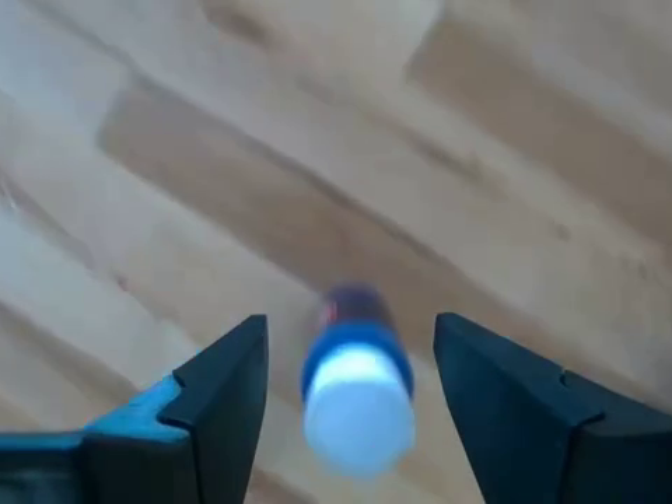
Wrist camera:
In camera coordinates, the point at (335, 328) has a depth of 14 cm.
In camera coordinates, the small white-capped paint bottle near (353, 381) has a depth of 11 cm.
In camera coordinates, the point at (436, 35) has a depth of 19 cm.
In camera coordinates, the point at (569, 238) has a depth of 20 cm.
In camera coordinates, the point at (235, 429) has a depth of 8 cm.
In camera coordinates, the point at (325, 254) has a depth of 21 cm.
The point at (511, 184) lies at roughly 20 cm from the camera.
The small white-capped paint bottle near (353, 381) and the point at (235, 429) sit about 4 cm from each other.
